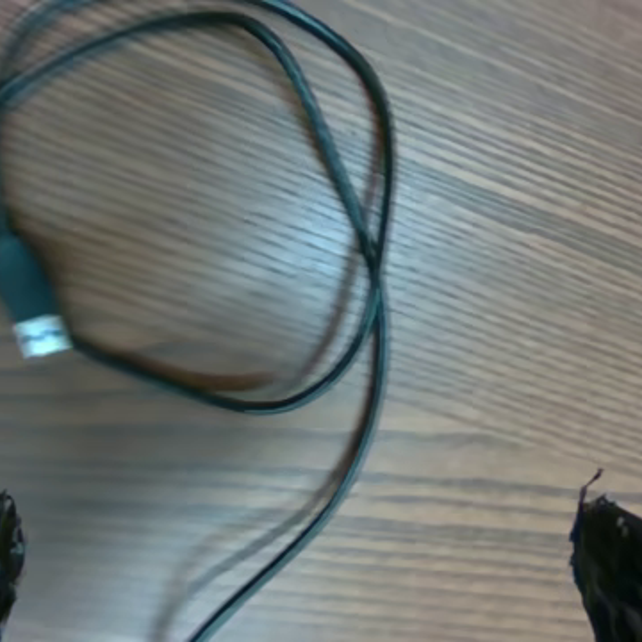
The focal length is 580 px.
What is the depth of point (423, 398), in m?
0.231
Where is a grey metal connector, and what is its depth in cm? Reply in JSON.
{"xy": [41, 332], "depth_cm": 20.1}
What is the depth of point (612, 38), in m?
0.223
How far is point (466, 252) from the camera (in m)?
0.226
